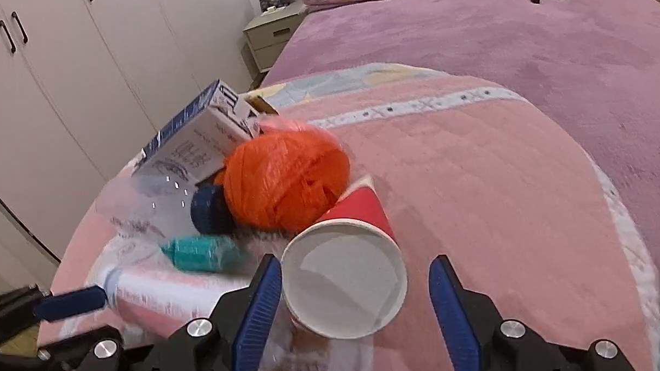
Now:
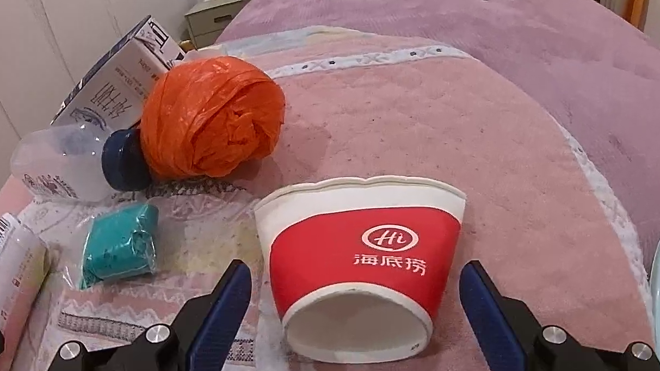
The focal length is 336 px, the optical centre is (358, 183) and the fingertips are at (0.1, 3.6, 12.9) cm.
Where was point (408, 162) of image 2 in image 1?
[458, 214]
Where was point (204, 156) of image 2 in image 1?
[284, 216]
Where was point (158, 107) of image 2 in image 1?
[240, 174]
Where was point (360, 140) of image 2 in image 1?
[416, 191]
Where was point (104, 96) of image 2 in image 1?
[184, 150]
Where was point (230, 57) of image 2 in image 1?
[300, 128]
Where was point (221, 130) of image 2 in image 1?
[298, 198]
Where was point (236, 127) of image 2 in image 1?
[310, 194]
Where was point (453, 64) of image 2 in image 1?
[501, 108]
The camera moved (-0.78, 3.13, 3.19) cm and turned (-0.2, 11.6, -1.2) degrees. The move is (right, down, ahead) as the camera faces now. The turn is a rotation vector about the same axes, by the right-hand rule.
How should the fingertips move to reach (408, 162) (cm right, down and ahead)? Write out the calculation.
Same point in image 1: (458, 214)
Lens distortion: small
Corrected for the turn = (458, 214) rotated by (0.2, -11.6, 1.2) degrees = (387, 213)
Parallax in y = 213 − 162 = 51 px
Pixels from centre = 213 − 183 = 30 px
Depth = (focal length × move down − pixels from centre × move ahead) ÷ parallax = (336 × 3.13 − 30 × 3.19) ÷ 51 = (1051.68 − 95.7) ÷ 51 = 955.98 ÷ 51 = 18.7 cm
Right of the camera = (x − centre x) × depth ÷ focal length = (408 − 358) × 18.7 ÷ 336 = 2.8 cm
Down from the camera = (y − centre y) × depth ÷ focal length = (162 − 183) × 18.7 ÷ 336 = -1.2 cm
From the fingertips = (right, down, depth) − fingertips = (2.8, -1.2, 18.7) − (0.1, 3.6, 12.9) = (2.7, -4.8, 5.8) cm
If I closed now, would that point be between the fingertips? no
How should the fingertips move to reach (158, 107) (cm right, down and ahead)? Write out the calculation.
Same point in image 1: (240, 174)
Lens distortion: too large to triangulate
Depth ≈ 14.7 cm
Right of the camera ≈ -10.3 cm
Down from the camera ≈ -3.9 cm
From the fingertips = (right, down, depth) − fingertips = (-10.3, -3.9, 14.7) − (0.1, 3.6, 12.9) = (-10.4, -7.5, 1.8) cm
If I closed now, would that point be between the fingertips? no
